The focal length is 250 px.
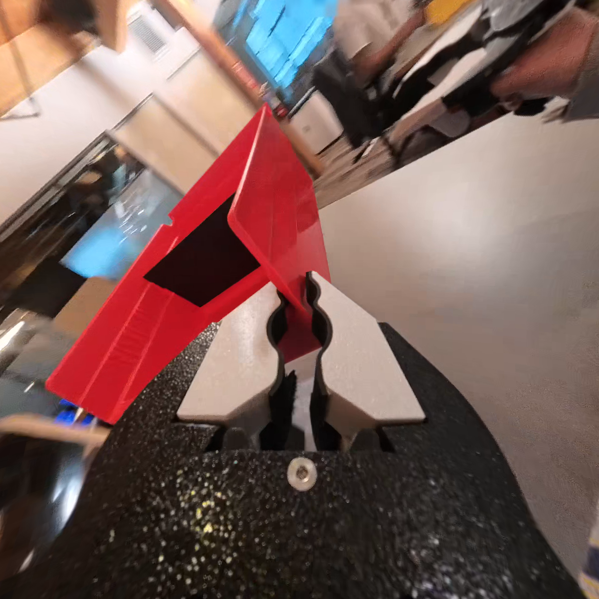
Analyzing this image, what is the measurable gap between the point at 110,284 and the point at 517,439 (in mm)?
1828

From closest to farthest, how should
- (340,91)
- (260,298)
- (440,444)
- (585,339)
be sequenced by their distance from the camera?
1. (440,444)
2. (260,298)
3. (585,339)
4. (340,91)

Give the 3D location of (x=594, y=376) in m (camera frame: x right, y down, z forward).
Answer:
(0.257, 0.067, 0.219)

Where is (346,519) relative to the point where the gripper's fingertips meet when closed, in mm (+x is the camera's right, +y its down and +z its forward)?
(8, 53, -108)

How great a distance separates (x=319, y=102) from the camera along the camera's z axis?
12.494 feet

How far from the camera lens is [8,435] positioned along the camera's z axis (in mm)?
1671

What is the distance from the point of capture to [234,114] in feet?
14.350

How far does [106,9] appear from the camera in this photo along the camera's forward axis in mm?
2941

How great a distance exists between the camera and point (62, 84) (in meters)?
3.053

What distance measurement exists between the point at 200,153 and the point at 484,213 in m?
4.661

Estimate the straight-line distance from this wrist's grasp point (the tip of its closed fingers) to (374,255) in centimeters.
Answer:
42.8

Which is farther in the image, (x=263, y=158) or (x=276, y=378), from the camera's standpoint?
(x=263, y=158)

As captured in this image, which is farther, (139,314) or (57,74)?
(57,74)

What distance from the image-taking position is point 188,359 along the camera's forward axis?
79mm

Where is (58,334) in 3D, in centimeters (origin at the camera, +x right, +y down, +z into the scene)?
(-292.9, 42.2, 305.0)

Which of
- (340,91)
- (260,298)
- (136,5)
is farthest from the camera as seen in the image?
(136,5)

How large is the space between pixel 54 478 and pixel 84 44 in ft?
15.369

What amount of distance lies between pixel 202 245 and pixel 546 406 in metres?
0.364

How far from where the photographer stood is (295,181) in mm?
225

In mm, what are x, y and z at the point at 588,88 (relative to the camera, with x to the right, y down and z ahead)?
(254, -186, 221)

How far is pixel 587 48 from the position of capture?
206mm

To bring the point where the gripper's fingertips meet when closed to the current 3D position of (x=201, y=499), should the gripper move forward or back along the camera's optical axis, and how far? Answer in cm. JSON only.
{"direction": "back", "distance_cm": 10.6}

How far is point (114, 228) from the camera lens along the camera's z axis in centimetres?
338.8

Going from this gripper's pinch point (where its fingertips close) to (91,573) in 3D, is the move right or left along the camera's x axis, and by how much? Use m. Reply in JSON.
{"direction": "left", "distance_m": 0.032}

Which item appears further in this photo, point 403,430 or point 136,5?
point 136,5

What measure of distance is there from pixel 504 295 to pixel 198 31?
13.221 ft

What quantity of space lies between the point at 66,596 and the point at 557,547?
30.3 centimetres
